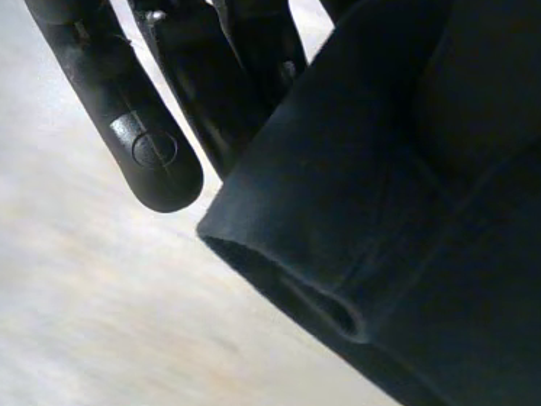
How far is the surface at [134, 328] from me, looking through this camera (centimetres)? Approx. 64.4 centimetres.
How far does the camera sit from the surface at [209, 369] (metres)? Approx. 0.587 metres.
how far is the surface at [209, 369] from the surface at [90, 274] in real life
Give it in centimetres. Approx. 20.5 centimetres.
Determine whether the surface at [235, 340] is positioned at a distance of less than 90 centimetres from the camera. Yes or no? Yes.
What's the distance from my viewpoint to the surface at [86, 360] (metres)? Approx. 0.659 metres.
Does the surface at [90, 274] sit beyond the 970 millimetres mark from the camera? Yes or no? No.
